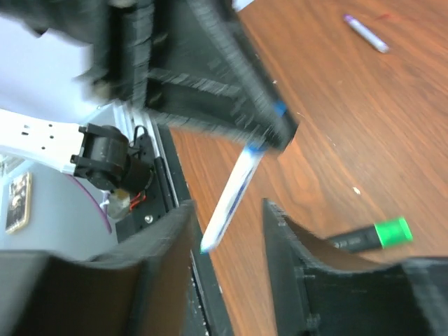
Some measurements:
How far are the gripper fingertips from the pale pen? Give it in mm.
414

